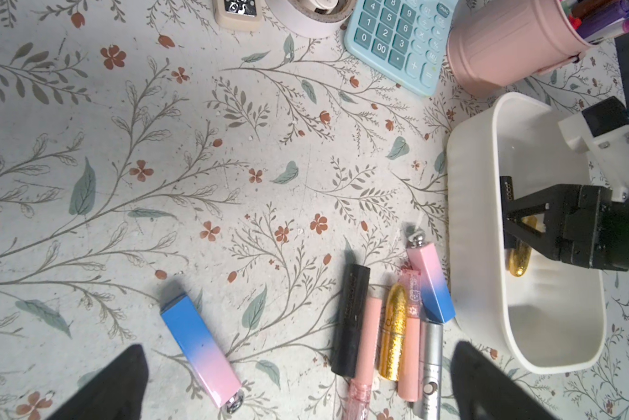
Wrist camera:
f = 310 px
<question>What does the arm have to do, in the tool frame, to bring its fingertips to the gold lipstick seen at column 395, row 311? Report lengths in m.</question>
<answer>right by 0.087 m / down by 0.126 m / forward by 0.131 m</answer>
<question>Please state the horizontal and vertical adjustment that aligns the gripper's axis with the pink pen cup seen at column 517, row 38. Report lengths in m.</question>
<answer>right by 0.223 m / up by 0.071 m</answer>
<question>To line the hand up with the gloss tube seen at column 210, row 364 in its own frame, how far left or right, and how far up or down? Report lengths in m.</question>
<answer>left by 0.055 m / down by 0.096 m</answer>
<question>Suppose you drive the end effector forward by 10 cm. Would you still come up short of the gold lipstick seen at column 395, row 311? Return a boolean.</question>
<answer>true</answer>
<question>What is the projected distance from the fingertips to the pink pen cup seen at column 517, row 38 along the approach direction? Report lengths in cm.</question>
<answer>about 27.5 cm</answer>
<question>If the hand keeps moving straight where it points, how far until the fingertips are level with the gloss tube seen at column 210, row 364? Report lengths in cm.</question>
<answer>about 6.4 cm</answer>
